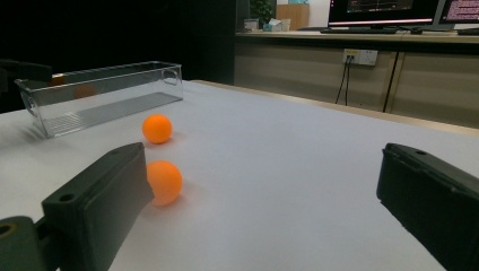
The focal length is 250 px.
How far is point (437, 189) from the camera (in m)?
0.057
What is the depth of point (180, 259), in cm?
17.1
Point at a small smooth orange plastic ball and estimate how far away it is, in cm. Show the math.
Pixel: (164, 174)
Endpoints: (161, 161), (168, 202)
Span in pixels = √((168 - 161)² + (202 - 161)²) = 42 px
Actual span ≈ 3.6 cm
Distance = focal length × actual span / span in pixels = 250 × 3.6 / 42 = 21.4 cm
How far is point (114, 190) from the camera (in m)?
0.069
